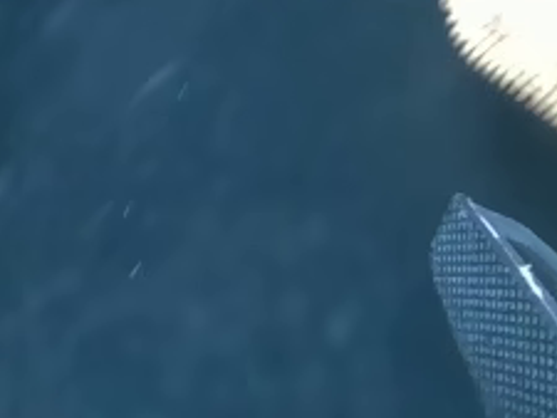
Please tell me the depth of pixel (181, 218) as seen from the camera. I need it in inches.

9.9 inches

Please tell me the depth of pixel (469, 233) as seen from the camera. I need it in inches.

5.0 inches

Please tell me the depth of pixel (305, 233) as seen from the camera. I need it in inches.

9.8 inches

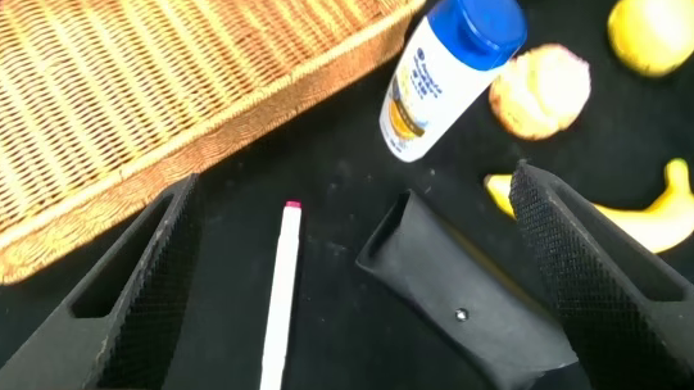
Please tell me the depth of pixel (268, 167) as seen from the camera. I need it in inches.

13.5 inches

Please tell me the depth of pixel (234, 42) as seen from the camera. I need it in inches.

14.1 inches

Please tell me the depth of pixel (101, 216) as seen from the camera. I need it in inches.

11.3 inches

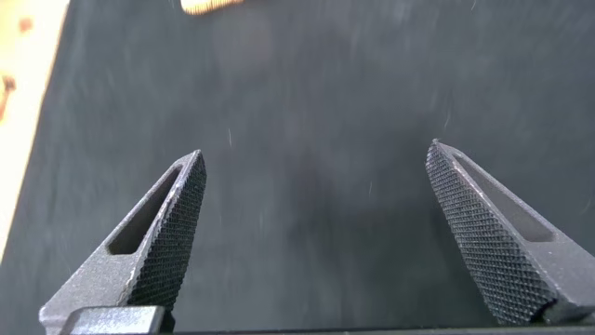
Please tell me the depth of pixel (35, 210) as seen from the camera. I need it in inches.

11.1 inches

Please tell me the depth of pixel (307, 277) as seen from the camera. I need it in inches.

8.1 inches

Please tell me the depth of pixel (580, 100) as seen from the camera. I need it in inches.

8.3 inches

